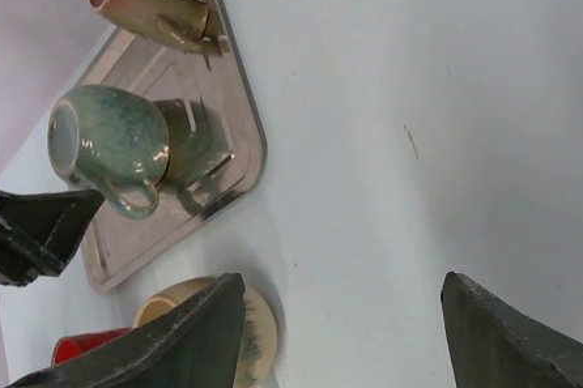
Suppose this photo were printed on window glass so it reads correctly from indoors. Seen from outdoors, is the tan mug @ (258, 346) to the left or right of the red mug @ (69, 342)? -> left
To carry something from the red mug @ (69, 342) over to the tan mug @ (258, 346), which direction in the camera image does the arm travel, right or left? -> right
Rotate the picture 90 degrees anticlockwise: which edge, top or bottom, is the tray @ (200, 92) now closer to? -> bottom
